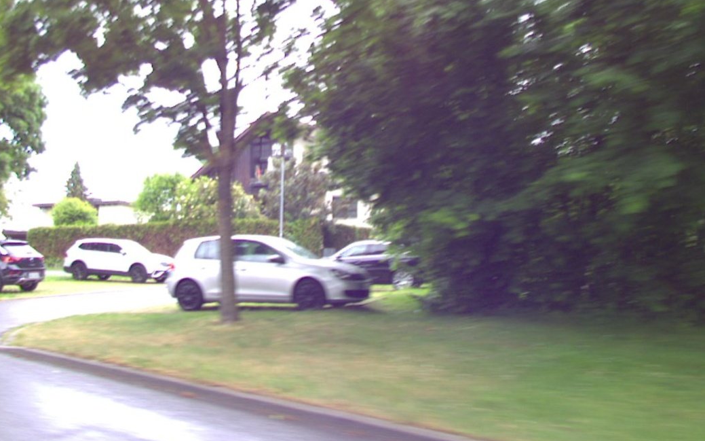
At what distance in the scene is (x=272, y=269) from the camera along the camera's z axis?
41.2ft

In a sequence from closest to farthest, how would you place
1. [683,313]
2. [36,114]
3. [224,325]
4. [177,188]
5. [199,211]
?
[224,325] → [683,313] → [36,114] → [199,211] → [177,188]

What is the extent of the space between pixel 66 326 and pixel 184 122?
144 inches

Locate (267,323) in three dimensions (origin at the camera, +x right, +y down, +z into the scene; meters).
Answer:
(-1.34, 1.56, 10.44)

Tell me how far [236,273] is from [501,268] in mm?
4928

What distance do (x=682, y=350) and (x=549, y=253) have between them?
11.0 feet

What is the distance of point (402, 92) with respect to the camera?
1055cm

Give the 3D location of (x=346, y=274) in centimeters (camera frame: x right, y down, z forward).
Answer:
(-14, 96, 1244)

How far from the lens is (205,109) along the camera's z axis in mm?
10378

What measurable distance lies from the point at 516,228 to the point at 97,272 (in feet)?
63.8

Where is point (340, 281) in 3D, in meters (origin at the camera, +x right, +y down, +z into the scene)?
(-0.23, 1.08, 12.26)

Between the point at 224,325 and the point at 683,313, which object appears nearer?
the point at 224,325

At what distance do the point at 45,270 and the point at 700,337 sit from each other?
17145 mm

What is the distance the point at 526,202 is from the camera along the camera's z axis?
999 cm

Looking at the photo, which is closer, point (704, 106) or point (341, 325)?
point (704, 106)

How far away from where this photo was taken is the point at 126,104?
10391 millimetres

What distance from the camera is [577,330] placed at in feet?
32.8

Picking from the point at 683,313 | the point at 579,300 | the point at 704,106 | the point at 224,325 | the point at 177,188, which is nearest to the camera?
the point at 704,106

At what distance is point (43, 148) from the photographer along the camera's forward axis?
78.4 ft

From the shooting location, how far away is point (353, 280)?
12402mm

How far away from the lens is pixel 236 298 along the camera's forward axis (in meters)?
12.8

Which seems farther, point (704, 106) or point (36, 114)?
point (36, 114)

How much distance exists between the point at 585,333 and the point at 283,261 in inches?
210
